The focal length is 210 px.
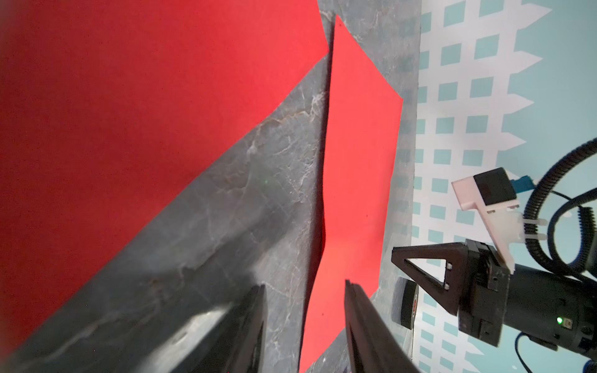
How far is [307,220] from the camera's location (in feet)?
0.41

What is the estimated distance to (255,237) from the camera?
9.3 cm

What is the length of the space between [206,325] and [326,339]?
0.11 meters

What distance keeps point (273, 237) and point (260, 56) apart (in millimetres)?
75

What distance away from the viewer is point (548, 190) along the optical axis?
0.19 metres

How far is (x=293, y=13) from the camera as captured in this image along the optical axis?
97 millimetres

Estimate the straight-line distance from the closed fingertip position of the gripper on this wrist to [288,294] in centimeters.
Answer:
2.4

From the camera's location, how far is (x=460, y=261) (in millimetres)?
216

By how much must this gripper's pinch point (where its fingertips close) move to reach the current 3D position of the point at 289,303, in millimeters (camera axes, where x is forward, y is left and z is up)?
(22, 7, -14)

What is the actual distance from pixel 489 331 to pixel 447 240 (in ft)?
1.12

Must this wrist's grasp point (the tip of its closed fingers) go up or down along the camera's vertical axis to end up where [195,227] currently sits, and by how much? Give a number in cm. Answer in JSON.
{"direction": "up", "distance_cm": 3.6}

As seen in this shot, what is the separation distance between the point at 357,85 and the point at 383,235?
17.0 centimetres

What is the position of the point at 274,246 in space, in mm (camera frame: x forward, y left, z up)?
(103, 13, -30)

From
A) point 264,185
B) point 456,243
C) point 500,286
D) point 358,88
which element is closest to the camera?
point 264,185

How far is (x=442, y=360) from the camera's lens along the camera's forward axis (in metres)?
0.58

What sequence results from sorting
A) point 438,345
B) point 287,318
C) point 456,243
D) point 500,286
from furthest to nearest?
1. point 438,345
2. point 456,243
3. point 500,286
4. point 287,318

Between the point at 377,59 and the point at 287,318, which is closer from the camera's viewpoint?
the point at 287,318

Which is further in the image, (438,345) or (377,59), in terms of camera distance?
(438,345)

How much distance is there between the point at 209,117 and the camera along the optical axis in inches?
2.75

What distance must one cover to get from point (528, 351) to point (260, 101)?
2.322 ft

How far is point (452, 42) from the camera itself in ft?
1.25

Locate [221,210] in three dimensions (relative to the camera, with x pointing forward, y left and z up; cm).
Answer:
(7.8, 3.0, -1.0)

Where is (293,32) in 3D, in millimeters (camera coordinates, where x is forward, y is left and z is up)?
(99, 3, 66)

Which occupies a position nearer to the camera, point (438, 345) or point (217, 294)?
point (217, 294)

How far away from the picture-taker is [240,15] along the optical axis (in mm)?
75

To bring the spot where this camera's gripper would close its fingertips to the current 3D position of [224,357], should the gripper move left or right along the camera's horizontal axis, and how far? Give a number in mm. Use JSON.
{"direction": "left", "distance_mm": 22}

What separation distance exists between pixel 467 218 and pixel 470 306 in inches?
12.27
